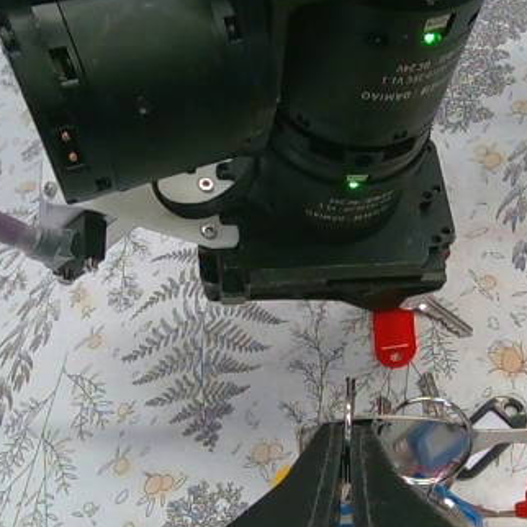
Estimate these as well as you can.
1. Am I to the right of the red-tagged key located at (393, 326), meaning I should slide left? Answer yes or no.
No
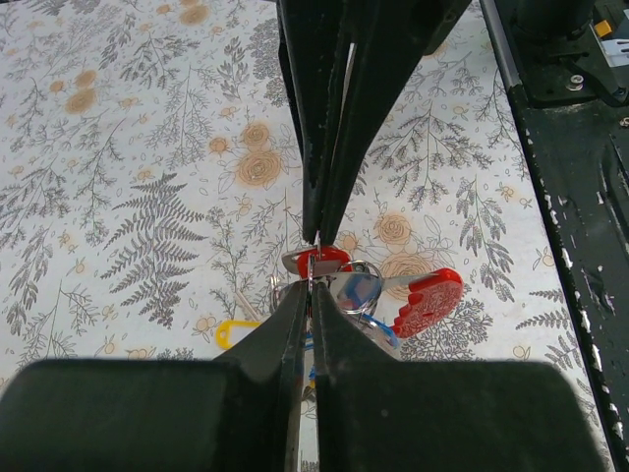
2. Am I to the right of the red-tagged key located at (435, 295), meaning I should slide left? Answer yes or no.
No
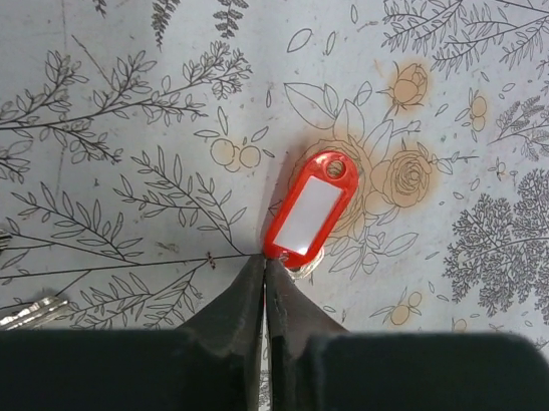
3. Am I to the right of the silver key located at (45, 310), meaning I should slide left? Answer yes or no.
Yes
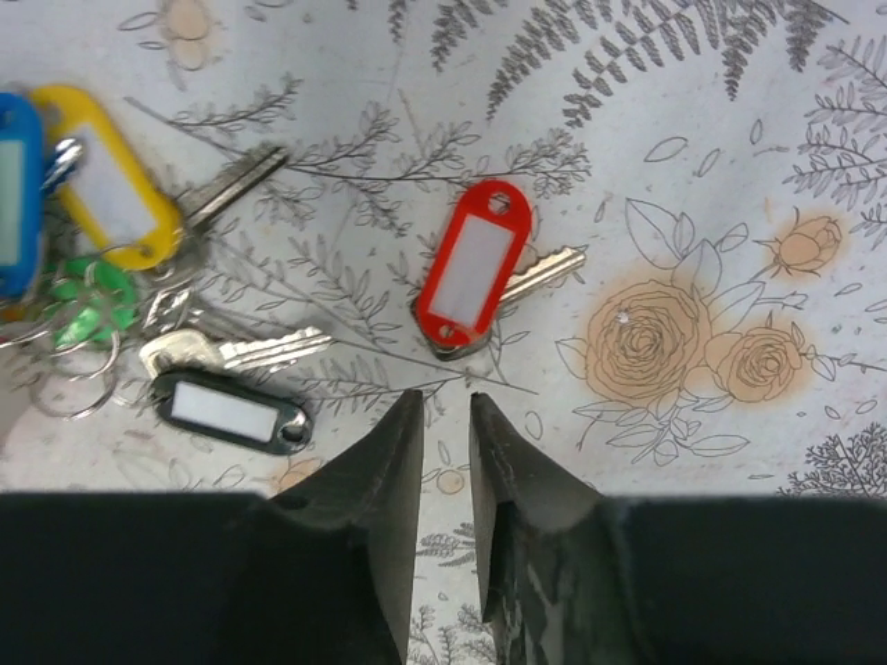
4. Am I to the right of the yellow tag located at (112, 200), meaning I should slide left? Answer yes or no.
Yes
